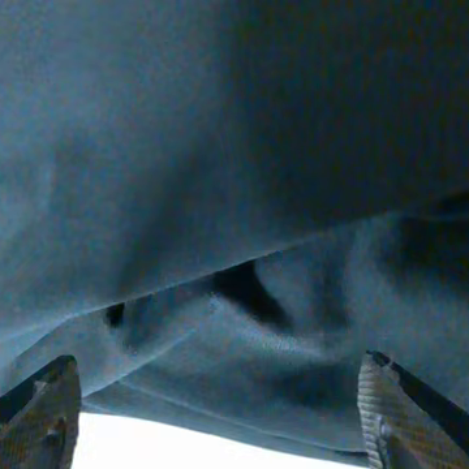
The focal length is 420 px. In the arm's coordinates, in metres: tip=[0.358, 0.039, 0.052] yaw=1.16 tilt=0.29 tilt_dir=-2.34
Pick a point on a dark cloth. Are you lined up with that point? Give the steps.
Dark cloth: at (189, 193)
Going straight down, the gripper lands at: (256, 292)
Error right in the image ≈ -0.023 m
Error up in the image ≈ 0.032 m
Image right, in the arm's axes = (cos(yaw), sin(yaw)) = (cos(1.16), sin(1.16)) = (0.399, 0.917)
Image up, in the arm's axes = (-sin(yaw), cos(yaw)) = (-0.917, 0.399)
Move = error right × image right + error up × image up = -0.023 × (0.399, 0.917) + 0.032 × (-0.917, 0.399) = (-0.039, -0.008) m
New position = tip + move = (0.358, 0.039) + (-0.039, -0.008) = (0.319, 0.031) m
Length of the move = √((-0.039)² + (-0.008)²) = 0.040 m
Lined up (within 0.02 m)? 0.040 ≥ 0.02, so no
